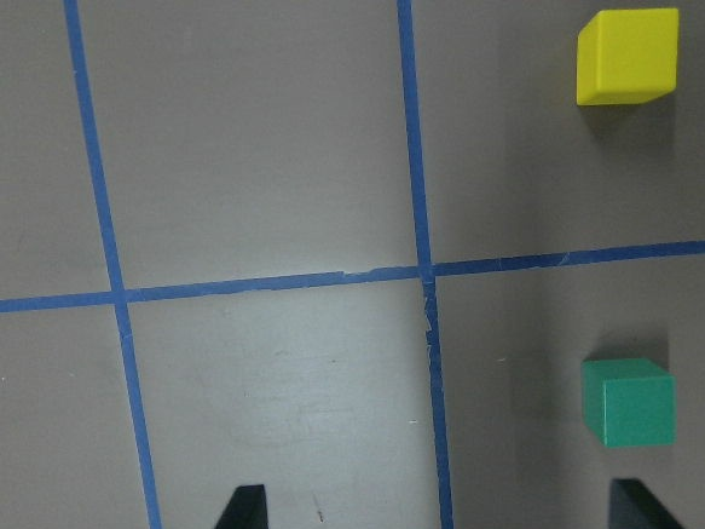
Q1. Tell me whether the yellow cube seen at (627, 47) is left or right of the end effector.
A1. The answer is right.

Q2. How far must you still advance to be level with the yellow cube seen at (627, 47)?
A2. Close to 214 mm.

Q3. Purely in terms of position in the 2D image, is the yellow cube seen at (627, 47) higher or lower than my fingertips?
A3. In the 2D image, the yellow cube seen at (627, 47) appears higher than the fingertips.

